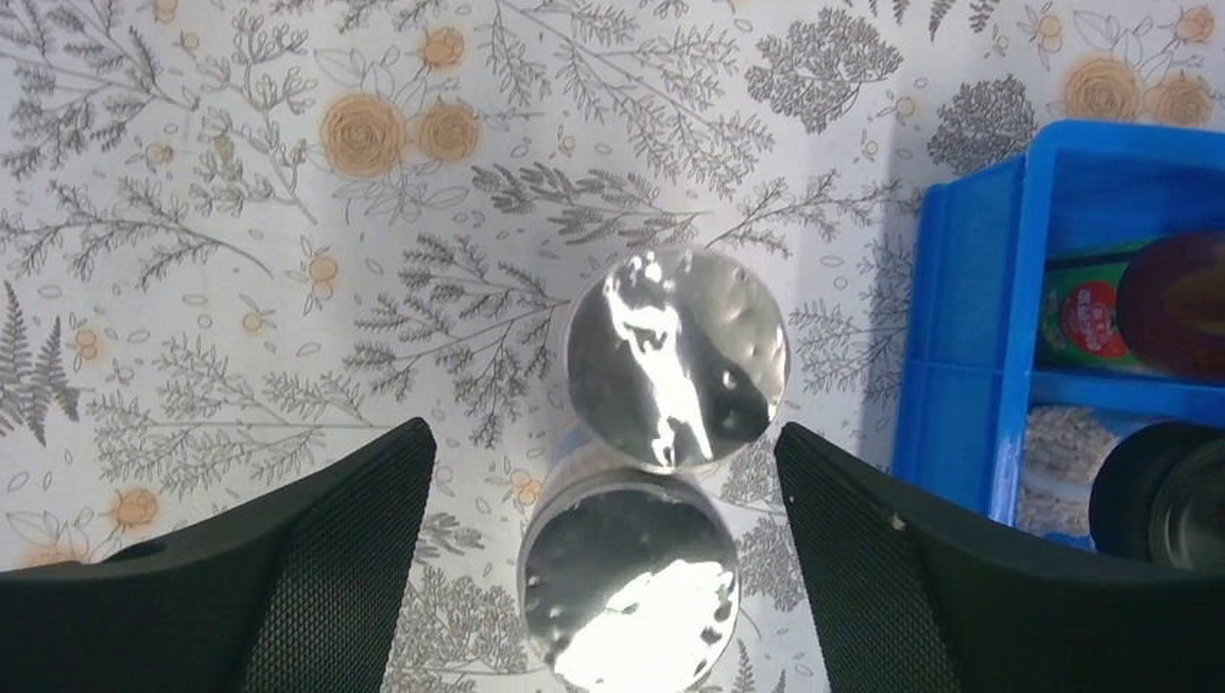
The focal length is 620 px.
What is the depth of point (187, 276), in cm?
29.2
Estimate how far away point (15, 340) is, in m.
0.291
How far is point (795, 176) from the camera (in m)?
0.299
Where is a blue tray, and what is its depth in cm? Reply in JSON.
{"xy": [1111, 184], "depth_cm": 24.9}
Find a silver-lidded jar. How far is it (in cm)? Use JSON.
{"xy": [627, 556], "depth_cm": 15.3}
